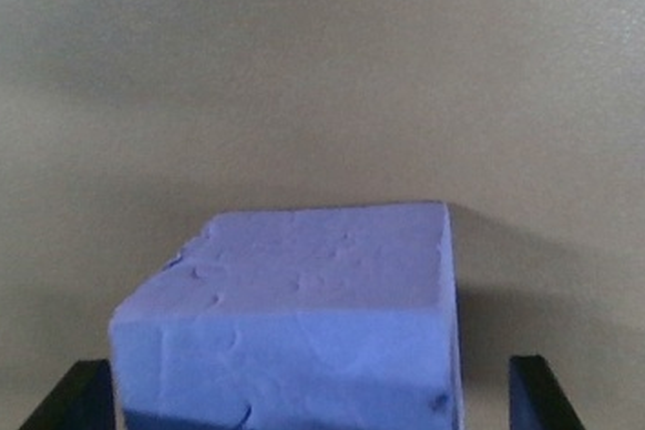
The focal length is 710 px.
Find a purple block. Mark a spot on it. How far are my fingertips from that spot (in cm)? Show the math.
Where the fingertips would meet: at (313, 370), depth: about 16.4 cm
Purple block: at (288, 358), depth: about 11.9 cm
Ahead = object depth - fingertip depth = 11.9 - 16.4 = -4.5 cm
Right of the fingertips: about -0.1 cm
Down from the fingertips: about -1.8 cm
Distance = sqrt(ahead^2 + right^2 + down^2) = sqrt((-4.5)^2 + (-0.1)^2 + (-1.8)^2) = 4.8 cm
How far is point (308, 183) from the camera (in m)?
0.177
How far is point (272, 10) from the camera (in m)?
0.171
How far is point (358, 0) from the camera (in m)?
0.168
